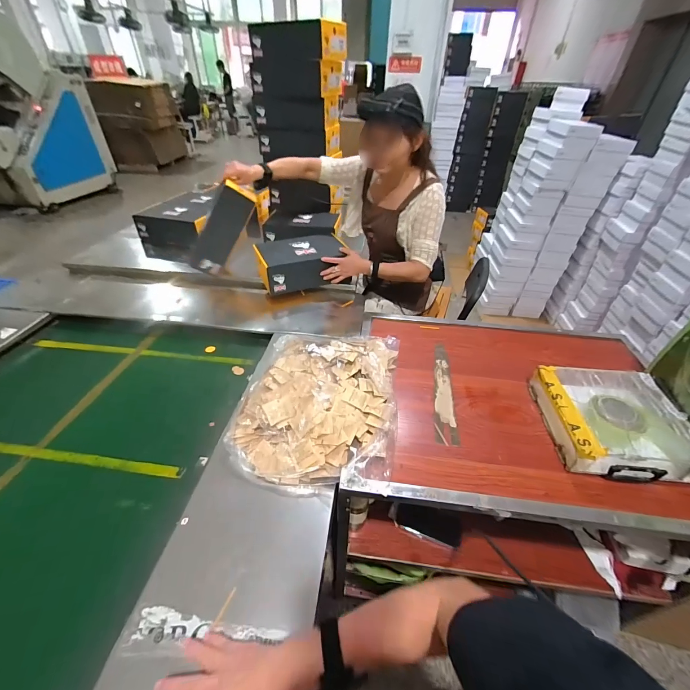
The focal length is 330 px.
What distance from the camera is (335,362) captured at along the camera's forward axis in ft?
2.67

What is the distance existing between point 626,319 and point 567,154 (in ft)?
3.02

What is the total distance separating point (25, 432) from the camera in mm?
1012

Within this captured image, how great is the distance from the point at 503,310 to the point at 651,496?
199.5 centimetres

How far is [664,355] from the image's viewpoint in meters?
0.76

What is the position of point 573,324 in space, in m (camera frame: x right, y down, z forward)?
(1.505, -0.132, 2.151)

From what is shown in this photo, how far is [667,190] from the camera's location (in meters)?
1.51

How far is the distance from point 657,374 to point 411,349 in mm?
580

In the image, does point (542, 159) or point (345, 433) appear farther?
point (542, 159)

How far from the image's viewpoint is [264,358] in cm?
93.6

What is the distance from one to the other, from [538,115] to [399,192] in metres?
1.57

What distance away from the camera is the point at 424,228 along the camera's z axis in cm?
110.8

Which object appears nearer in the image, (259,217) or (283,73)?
(283,73)

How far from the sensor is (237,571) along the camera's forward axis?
1.745 ft

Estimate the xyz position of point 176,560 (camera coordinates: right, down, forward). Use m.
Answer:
(-0.281, 0.359, 0.545)

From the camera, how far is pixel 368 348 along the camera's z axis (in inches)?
35.08

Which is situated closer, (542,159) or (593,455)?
(593,455)

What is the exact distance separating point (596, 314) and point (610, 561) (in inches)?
63.65

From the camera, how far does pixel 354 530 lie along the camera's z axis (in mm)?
884

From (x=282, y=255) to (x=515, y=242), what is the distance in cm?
170.2

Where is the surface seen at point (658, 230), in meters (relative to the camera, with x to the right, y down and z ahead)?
(1.460, -0.535, 1.523)

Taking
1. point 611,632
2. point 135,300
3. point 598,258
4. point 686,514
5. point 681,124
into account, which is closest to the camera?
point 686,514

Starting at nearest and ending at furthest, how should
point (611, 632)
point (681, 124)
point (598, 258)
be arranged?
point (611, 632), point (681, 124), point (598, 258)
